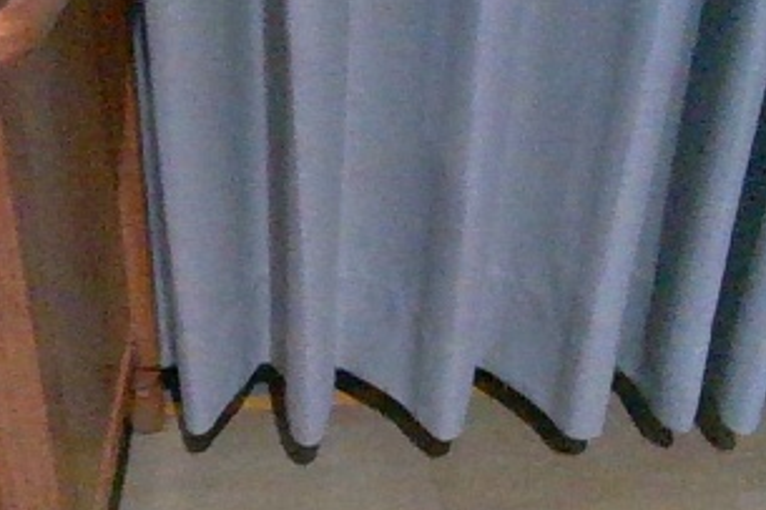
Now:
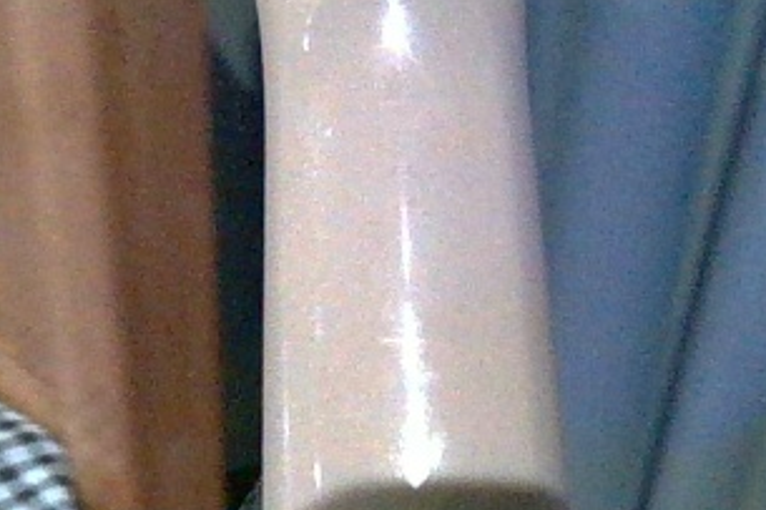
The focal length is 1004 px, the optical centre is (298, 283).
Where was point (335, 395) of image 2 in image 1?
moved
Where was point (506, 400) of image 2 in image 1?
moved
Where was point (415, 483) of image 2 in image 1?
moved
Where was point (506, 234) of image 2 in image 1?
moved
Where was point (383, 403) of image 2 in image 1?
moved
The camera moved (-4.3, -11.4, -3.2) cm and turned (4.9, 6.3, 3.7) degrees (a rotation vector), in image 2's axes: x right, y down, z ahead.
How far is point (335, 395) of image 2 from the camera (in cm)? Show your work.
Match in image 1: it moved, so can't triangulate
Depth ≈ 7.3 cm
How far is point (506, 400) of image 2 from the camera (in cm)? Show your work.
Match in image 1: it moved, so can't triangulate
Depth ≈ 7.2 cm
